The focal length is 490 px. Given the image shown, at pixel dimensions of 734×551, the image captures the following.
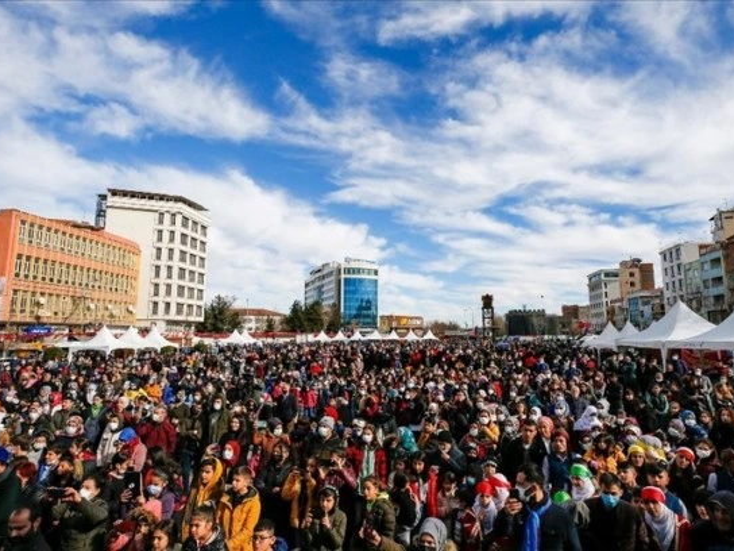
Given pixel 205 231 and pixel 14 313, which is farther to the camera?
pixel 205 231

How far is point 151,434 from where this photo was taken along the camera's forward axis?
818 centimetres

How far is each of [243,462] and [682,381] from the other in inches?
422

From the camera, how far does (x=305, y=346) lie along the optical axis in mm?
40520

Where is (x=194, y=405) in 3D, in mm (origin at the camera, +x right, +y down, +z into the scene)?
(-3715, 2828, 10727)

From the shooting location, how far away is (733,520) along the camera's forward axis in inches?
144

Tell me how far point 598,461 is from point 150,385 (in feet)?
43.3

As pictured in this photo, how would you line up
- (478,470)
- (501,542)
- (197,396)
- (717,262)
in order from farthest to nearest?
(717,262) → (197,396) → (478,470) → (501,542)

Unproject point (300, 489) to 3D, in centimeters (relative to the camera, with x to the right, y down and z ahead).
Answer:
(-78, 251, 574)

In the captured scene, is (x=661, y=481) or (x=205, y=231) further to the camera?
(x=205, y=231)

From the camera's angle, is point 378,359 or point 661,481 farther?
point 378,359

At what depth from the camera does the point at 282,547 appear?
453cm

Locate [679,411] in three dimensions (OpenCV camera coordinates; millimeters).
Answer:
(5622, 2441, 8494)

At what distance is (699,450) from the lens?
5738mm

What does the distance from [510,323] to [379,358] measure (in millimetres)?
46599

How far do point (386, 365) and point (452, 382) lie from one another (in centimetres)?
1045

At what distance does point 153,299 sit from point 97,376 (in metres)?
51.3

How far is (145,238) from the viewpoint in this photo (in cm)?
6604

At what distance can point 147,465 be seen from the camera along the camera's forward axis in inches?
250

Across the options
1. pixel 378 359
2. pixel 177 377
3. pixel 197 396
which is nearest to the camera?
pixel 197 396

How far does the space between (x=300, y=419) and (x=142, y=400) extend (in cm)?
425

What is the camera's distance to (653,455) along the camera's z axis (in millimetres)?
5440

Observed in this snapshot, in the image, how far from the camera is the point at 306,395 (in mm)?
13352
